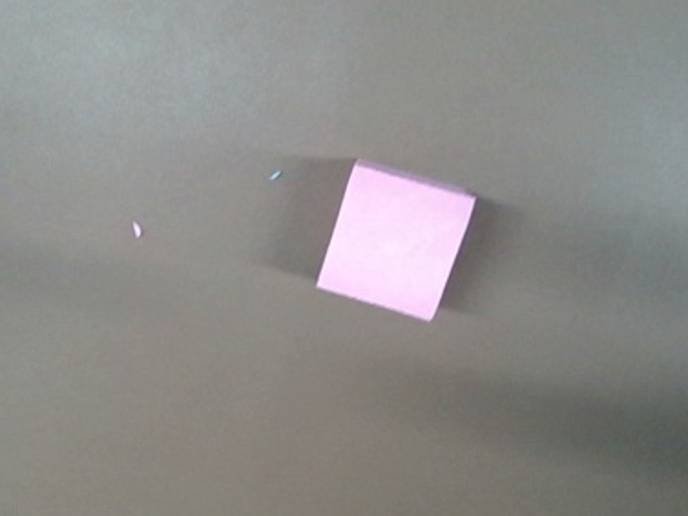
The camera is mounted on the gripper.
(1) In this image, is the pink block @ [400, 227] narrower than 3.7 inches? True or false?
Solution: true
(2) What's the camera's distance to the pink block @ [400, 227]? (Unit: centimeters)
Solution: Around 34.1 centimeters.
